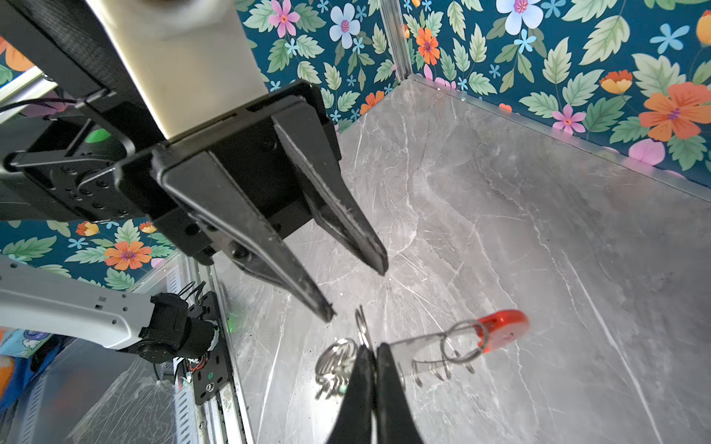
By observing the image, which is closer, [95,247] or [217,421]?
[217,421]

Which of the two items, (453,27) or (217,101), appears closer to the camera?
(217,101)

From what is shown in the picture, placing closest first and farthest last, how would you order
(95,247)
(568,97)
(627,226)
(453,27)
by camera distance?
1. (627,226)
2. (568,97)
3. (453,27)
4. (95,247)

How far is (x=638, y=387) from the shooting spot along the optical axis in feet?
0.91

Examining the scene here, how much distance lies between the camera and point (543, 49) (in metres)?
0.43

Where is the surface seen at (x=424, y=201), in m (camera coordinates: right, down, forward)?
(0.104, -0.024, 0.498)

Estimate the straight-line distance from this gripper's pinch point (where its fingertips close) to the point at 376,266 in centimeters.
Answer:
3.3

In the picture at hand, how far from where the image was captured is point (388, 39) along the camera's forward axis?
28.10 inches

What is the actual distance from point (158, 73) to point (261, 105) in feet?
0.14

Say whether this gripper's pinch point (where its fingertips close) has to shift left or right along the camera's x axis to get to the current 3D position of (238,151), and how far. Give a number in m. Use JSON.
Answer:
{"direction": "left", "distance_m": 0.061}

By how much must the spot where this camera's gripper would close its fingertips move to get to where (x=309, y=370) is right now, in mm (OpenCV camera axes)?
(-103, 189, 313)

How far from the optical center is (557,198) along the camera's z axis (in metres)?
0.41

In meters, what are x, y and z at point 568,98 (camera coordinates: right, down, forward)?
(0.351, -0.195, 0.449)

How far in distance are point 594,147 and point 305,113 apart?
1.776 ft

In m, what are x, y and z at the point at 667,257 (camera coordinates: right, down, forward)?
(0.384, 0.053, 0.325)

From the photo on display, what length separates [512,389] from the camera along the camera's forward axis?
1.022 feet

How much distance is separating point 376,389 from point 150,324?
0.48 meters

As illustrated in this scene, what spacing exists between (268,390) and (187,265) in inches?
16.03

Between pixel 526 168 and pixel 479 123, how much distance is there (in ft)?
0.50

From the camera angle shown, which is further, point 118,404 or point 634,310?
point 118,404

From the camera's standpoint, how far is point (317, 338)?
431 millimetres

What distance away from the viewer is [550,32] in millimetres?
410

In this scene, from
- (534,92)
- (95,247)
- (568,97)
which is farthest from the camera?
(95,247)

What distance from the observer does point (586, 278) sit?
344 millimetres

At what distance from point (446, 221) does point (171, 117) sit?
41.9 centimetres

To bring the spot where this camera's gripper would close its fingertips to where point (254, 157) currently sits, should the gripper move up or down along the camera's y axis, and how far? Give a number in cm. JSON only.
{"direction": "up", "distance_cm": 7.7}

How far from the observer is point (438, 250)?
436 millimetres
